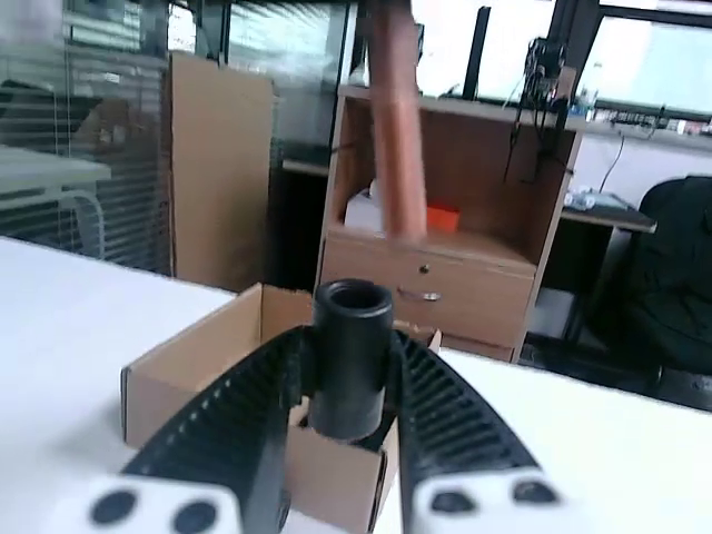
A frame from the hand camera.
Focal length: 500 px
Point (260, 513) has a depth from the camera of 83 mm.
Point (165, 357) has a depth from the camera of 308 mm.
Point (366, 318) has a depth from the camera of 121 mm.
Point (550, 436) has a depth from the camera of 329 mm.
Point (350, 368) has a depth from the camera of 124 mm.
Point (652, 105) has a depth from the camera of 1933 mm.
